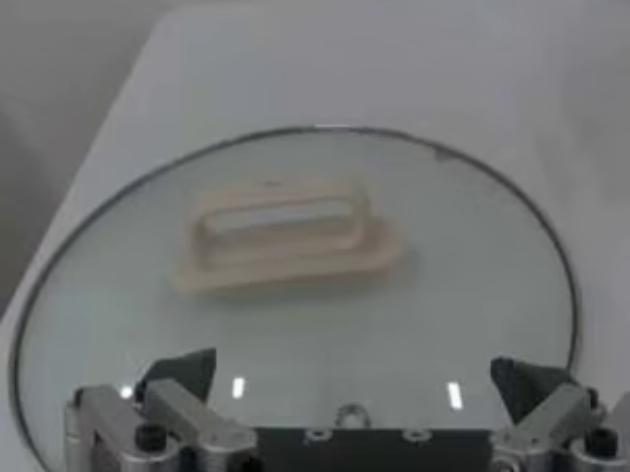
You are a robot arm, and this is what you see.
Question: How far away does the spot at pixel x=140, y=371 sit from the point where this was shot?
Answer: 13 in.

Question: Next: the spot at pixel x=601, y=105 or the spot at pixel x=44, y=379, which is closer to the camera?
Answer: The spot at pixel x=44, y=379.

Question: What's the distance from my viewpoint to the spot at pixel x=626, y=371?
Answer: 12 in.

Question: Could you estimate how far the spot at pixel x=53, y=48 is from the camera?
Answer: 27 in.

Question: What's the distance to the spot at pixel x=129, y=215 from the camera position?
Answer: 16 in.

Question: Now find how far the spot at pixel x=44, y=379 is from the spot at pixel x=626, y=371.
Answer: 10 in.

